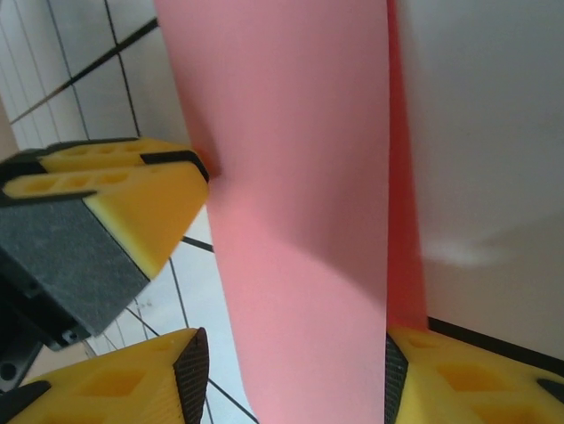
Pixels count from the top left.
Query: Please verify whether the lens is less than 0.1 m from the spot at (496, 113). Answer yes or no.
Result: yes
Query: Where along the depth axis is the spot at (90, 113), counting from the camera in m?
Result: 0.242 m
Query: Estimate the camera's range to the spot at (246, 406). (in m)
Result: 0.194 m
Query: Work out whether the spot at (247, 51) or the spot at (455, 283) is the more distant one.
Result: the spot at (247, 51)
